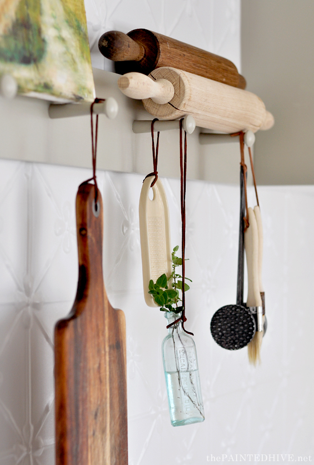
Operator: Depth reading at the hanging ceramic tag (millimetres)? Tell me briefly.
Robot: Depth: 924 millimetres.
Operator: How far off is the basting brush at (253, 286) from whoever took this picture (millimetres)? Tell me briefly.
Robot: Roughly 1038 millimetres from the viewpoint.
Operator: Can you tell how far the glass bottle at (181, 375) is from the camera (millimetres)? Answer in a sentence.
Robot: It's roughly 918 millimetres from the lens.
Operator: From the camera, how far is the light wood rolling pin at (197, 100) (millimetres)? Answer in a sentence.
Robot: That's 900 millimetres.
